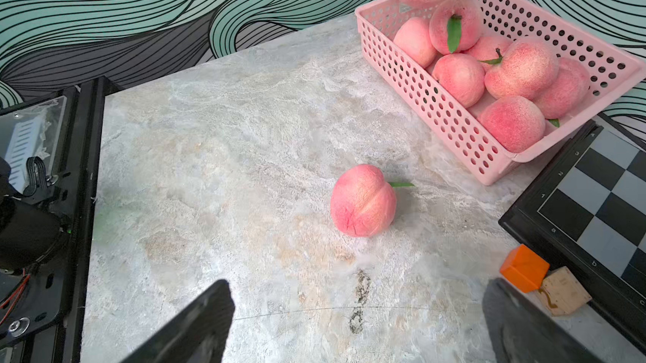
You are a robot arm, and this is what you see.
If the photo were rotated a quarter turn counterclockwise, would the pale wooden cube at x=562, y=295 end up nearer the top or bottom?
A. bottom B. top
=> B. top
Were the small orange cube at x=524, y=268 exchanged with an item placed at the very middle of the picture, in which direction, right or left, would the item be carried?
A. left B. right
=> B. right
Would tapping the pale wooden cube at x=562, y=295 from the right move it closer to the middle of the image?
A. no B. yes
=> B. yes
After exchanging the two side halves of this picture, would the left half contain the small orange cube at x=524, y=268?
A. no B. yes
=> B. yes
